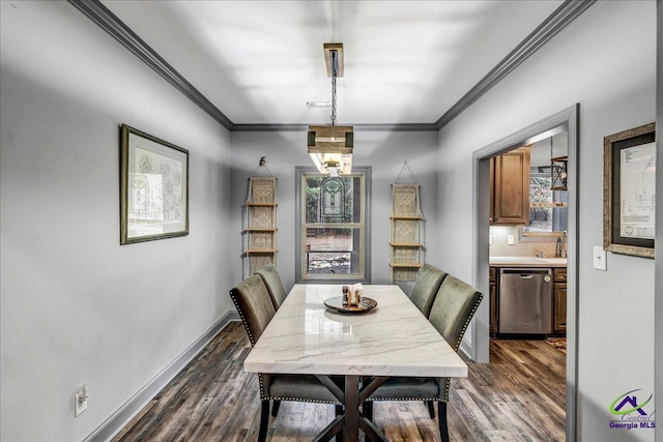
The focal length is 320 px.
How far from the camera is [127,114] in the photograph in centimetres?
213

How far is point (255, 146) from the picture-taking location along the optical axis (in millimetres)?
4219

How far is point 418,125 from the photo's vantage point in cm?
412

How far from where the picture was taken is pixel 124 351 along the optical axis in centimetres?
211

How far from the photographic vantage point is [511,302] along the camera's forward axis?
11.5 feet

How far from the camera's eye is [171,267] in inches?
106

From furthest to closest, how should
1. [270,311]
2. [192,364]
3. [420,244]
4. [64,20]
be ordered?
[420,244]
[192,364]
[270,311]
[64,20]

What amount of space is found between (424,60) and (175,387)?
325 cm

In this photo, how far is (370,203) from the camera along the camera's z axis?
4.21 metres

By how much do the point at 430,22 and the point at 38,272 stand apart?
252 centimetres

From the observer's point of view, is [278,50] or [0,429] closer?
[0,429]

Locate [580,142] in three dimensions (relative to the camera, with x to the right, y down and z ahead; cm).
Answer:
(137, -43, 174)

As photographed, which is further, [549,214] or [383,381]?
[549,214]

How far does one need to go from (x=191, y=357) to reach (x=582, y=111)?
3597 millimetres

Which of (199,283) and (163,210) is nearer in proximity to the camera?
(163,210)

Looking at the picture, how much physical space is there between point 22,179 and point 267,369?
4.57 ft

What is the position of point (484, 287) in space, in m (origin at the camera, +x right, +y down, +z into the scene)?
(1.47, 0.64, 3.04)

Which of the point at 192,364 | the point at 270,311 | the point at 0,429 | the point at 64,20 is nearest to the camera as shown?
the point at 0,429

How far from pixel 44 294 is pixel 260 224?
269cm

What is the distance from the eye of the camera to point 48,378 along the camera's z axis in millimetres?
1547

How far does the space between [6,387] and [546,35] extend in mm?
3383

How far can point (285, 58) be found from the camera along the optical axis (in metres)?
2.38

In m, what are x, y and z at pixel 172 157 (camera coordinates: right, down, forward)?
(-1.36, -0.54, 2.69)
